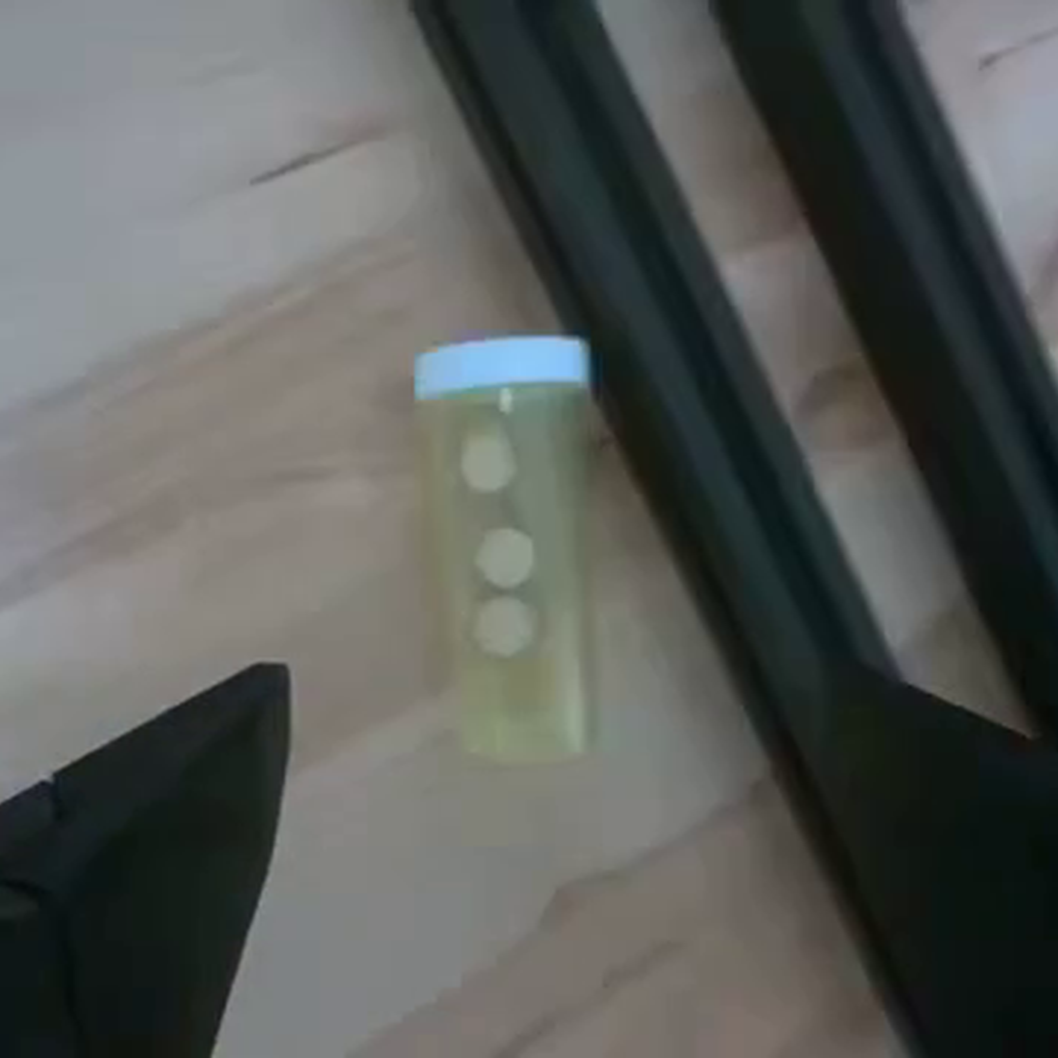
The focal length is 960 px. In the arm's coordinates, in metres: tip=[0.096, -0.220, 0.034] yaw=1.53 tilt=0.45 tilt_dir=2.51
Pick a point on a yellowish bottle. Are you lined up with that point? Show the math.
Yellowish bottle: at (509, 551)
Spot straight below the gripper: (446, 646)
Offset right in the image ≈ 0.010 m
Offset up in the image ≈ 0.015 m
Image right, in the arm's axes = (cos(yaw), sin(yaw)) = (cos(1.53), sin(1.53)) = (0.041, 0.999)
Image up, in the arm's axes = (-sin(yaw), cos(yaw)) = (-0.999, 0.041)
Move = offset right × image right + offset up × image up = 0.010 × (0.041, 0.999) + 0.015 × (-0.999, 0.041) = (-0.015, 0.011) m
Goal = tip + move = (0.096, -0.220) + (-0.015, 0.011) = (0.081, -0.209) m
Distance to move = √((-0.015)² + 0.011²) = 0.019 m
Lined up (within 0.02 m)? 0.019 < 0.02, so yes
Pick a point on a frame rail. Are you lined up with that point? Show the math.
Frame rail: at (653, 442)
Spot straight below the gripper: (446, 646)
Offset right in the image ≈ 0.034 m
Offset up in the image ≈ 0.034 m
Image right, in the arm's axes = (cos(yaw), sin(yaw)) = (cos(1.53), sin(1.53)) = (0.041, 0.999)
Image up, in the arm's axes = (-sin(yaw), cos(yaw)) = (-0.999, 0.041)
Move = offset right × image right + offset up × image up = 0.034 × (0.041, 0.999) + 0.034 × (-0.999, 0.041) = (-0.033, 0.035) m
Goal = tip + move = (0.096, -0.220) + (-0.033, 0.035) = (0.063, -0.185) m
Distance to move = √((-0.033)² + 0.035²) = 0.048 m
Lined up (within 0.02 m)? 0.048 ≥ 0.02, so no
